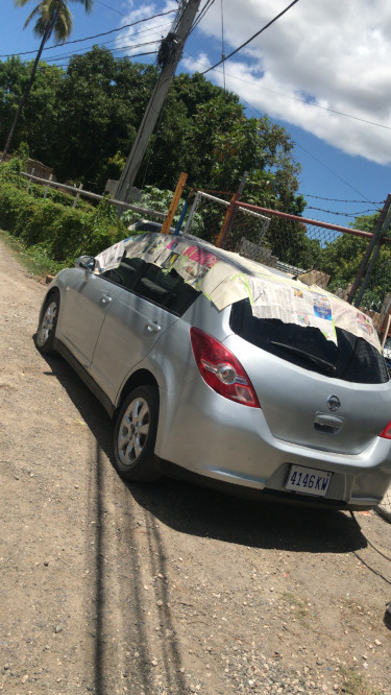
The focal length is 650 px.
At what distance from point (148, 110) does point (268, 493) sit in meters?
10.7

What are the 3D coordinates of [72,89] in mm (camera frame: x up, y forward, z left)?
(16760, 42156, 7990)

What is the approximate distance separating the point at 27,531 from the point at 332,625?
67.2 inches

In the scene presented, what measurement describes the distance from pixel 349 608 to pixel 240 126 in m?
22.0

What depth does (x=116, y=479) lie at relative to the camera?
445 cm

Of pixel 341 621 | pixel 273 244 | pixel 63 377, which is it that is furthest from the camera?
pixel 273 244

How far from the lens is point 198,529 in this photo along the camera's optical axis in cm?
411

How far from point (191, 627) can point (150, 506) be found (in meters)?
1.22

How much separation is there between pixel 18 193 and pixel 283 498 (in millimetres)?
14893

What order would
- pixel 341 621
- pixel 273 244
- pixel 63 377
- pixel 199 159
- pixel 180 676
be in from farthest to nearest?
pixel 199 159 → pixel 273 244 → pixel 63 377 → pixel 341 621 → pixel 180 676

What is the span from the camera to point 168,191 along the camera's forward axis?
815 inches

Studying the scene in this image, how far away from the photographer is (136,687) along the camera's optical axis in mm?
2559

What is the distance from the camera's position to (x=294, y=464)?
4.00 meters

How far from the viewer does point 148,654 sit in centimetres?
277

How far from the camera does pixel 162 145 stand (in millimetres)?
39938

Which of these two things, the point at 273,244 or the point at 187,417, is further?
the point at 273,244

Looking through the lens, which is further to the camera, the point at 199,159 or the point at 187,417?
the point at 199,159

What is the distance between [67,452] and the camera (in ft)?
15.2

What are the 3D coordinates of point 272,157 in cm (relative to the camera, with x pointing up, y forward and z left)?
(865, 2952, -351)

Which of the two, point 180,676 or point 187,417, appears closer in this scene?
point 180,676

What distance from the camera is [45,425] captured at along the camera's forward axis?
496cm

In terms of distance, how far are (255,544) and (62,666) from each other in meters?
1.85

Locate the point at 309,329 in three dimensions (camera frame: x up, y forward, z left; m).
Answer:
(0.12, 4.27, -0.75)
